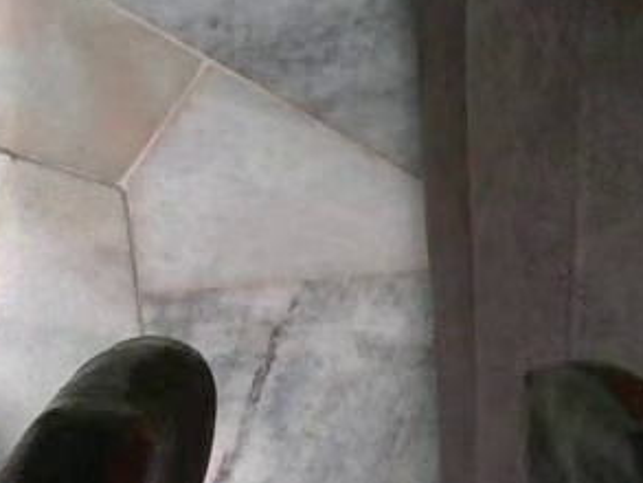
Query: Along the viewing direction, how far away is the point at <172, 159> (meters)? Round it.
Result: 0.67
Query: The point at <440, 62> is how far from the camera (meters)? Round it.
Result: 0.61
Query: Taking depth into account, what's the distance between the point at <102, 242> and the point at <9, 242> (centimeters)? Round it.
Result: 6
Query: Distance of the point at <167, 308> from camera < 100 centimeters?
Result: yes
